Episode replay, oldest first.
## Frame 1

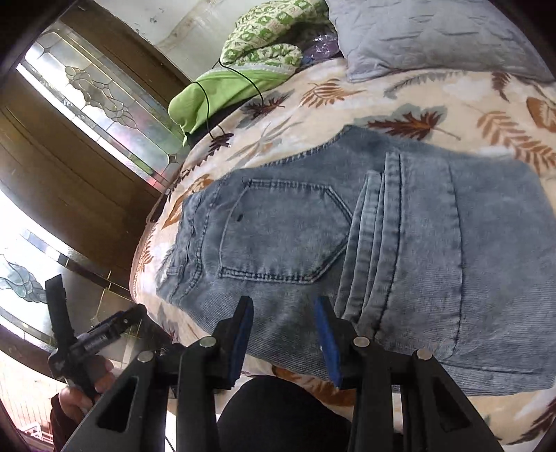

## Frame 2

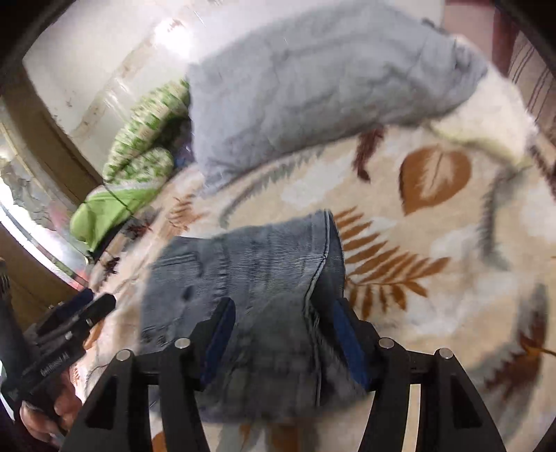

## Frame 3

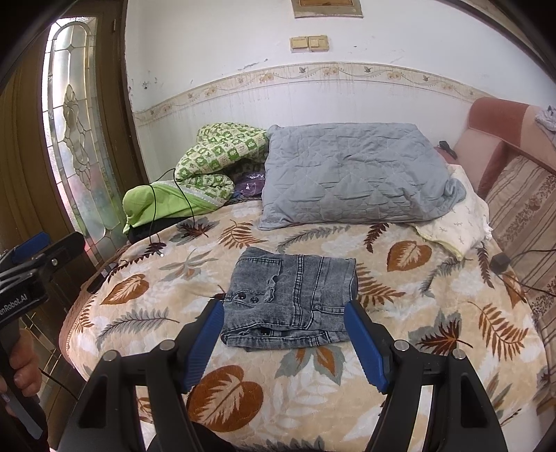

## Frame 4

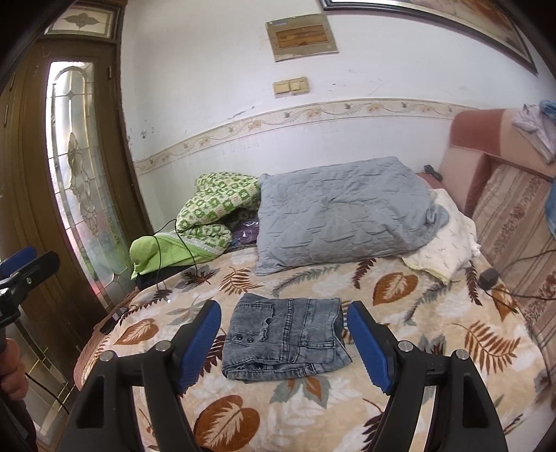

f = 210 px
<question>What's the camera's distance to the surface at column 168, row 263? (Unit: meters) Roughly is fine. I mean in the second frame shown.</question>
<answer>0.24 m</answer>
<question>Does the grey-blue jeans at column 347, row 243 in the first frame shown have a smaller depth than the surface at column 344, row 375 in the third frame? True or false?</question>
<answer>True</answer>
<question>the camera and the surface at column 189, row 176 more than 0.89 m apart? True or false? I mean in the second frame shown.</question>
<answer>False</answer>
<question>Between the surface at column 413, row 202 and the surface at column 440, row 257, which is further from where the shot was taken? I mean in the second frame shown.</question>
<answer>The surface at column 413, row 202</answer>
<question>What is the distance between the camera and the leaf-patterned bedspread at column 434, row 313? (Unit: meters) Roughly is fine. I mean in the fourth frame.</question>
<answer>0.39 m</answer>
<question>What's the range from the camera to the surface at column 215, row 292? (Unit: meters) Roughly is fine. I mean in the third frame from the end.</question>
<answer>0.20 m</answer>
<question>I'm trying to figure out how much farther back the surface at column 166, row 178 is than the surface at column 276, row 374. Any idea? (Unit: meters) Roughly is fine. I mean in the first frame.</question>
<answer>0.68 m</answer>
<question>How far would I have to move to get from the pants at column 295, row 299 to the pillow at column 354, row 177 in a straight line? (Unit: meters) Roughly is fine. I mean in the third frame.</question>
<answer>0.40 m</answer>
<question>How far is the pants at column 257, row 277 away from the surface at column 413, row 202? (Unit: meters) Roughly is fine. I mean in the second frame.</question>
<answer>0.19 m</answer>
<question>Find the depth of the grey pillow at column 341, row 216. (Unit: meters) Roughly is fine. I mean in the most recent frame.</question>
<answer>0.64 m</answer>
